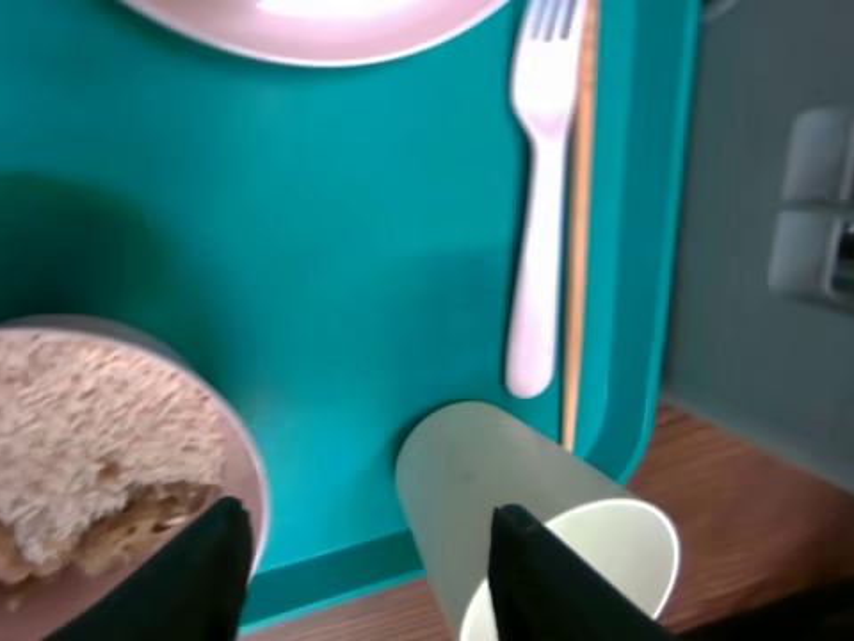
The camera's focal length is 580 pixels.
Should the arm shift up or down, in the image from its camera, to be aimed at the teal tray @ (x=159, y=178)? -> Up.
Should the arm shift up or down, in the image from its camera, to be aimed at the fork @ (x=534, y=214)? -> Up.
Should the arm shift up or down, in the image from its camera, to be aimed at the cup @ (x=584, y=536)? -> Down.
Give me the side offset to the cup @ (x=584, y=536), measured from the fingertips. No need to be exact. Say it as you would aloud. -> Seven centimetres right.
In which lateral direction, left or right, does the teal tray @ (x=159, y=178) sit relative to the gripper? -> Left.
